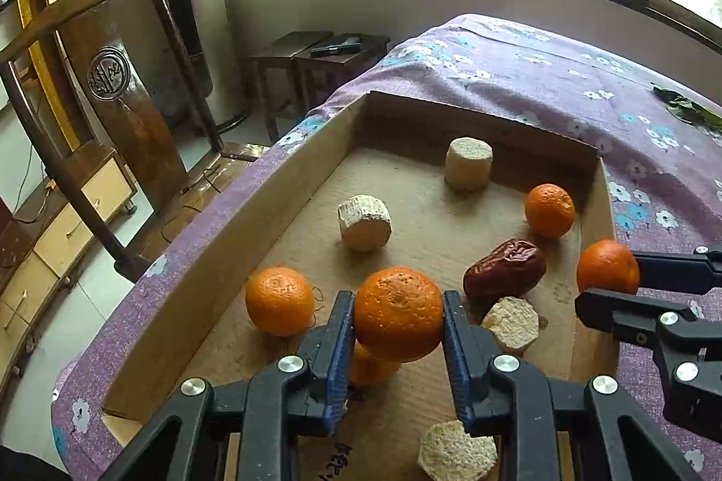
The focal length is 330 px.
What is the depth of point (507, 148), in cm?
25.8
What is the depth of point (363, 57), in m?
1.23
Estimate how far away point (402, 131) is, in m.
0.28
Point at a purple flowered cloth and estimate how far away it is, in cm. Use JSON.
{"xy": [681, 185], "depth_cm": 23.6}
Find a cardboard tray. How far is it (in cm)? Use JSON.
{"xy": [383, 146], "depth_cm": 27.2}
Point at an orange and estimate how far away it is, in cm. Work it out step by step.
Pixel: (398, 303)
Edge pixels: (353, 314), (442, 314)
Size in the image = 442 - 353 = 89 px
Actual size ≈ 3.0 cm
Depth = focal length · actual size / size in the image = 330 · 3.0 / 89 = 11.1 cm
